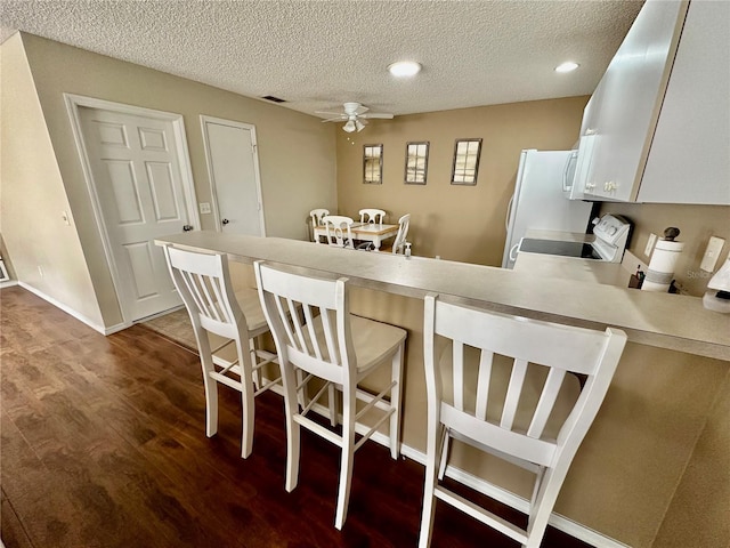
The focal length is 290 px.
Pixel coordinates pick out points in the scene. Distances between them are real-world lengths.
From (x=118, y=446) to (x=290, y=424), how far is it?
1.10 meters

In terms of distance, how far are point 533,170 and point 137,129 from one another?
12.7 feet

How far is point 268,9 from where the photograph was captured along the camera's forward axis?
174cm

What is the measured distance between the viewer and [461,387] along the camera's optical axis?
0.84m

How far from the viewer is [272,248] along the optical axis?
5.10ft

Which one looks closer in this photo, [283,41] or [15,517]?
[15,517]

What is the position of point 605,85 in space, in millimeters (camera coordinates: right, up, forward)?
(1473, 1158, 1771)

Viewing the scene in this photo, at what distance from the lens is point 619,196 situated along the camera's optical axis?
121 centimetres

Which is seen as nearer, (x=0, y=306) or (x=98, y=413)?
(x=98, y=413)

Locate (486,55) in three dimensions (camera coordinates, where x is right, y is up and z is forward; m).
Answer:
(0.97, 1.74, 2.30)

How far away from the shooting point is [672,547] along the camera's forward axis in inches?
38.0

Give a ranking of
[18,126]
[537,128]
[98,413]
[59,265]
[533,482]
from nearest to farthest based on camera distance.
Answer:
1. [533,482]
2. [98,413]
3. [18,126]
4. [59,265]
5. [537,128]

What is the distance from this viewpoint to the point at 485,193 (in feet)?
13.3

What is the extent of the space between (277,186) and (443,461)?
156 inches

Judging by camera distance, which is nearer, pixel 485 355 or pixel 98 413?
pixel 485 355

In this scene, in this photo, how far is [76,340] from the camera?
263 cm

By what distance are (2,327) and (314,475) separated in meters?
3.70

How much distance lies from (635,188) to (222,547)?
2114mm

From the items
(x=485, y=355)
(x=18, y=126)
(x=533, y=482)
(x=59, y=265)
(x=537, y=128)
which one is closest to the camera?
(x=485, y=355)

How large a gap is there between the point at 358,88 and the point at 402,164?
1.60 m

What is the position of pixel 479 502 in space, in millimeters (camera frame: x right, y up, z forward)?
(522, -1041, 1313)

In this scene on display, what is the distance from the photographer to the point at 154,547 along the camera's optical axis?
1163 millimetres

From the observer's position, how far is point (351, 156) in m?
4.98
